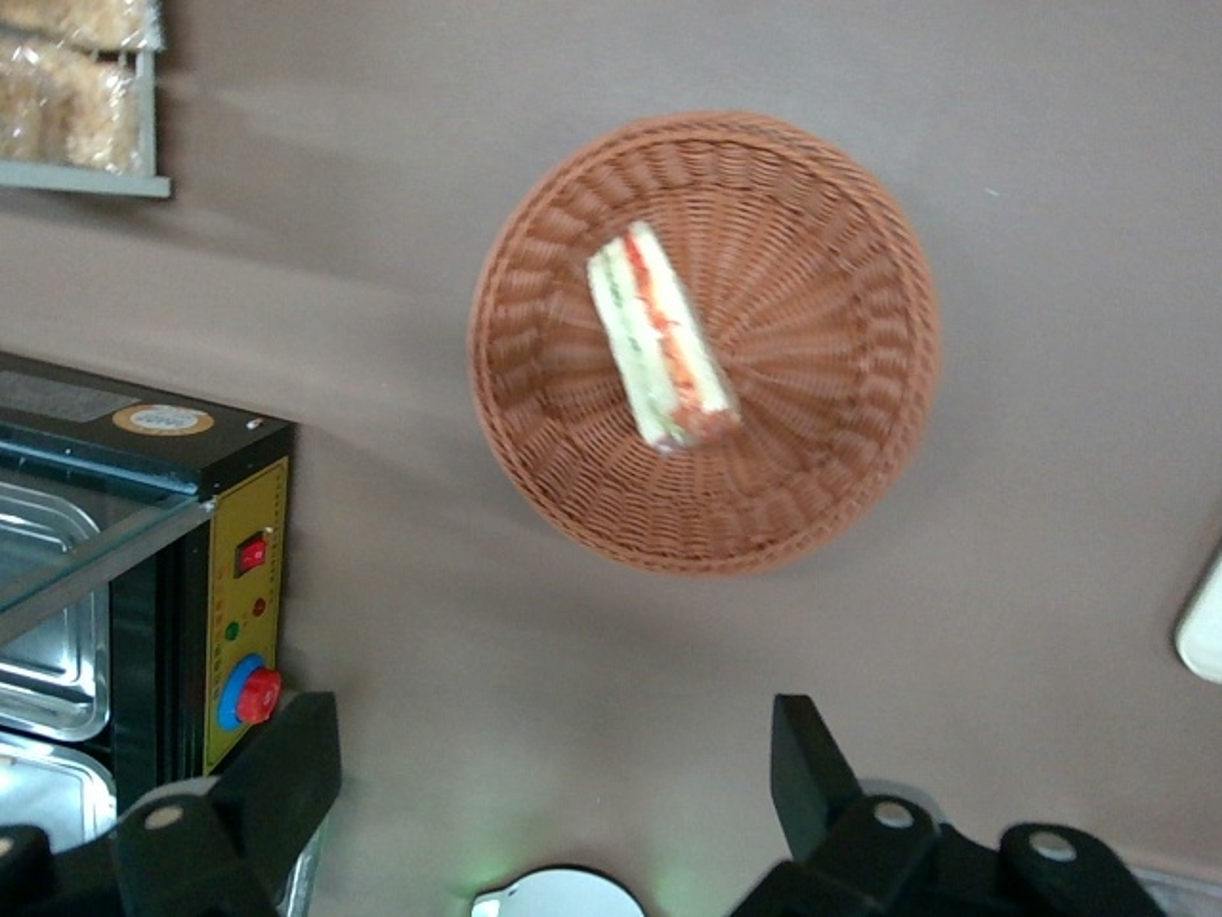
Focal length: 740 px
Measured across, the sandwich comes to 5.2 cm.
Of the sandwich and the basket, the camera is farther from the basket.
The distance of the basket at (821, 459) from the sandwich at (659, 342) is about 16.0 cm.
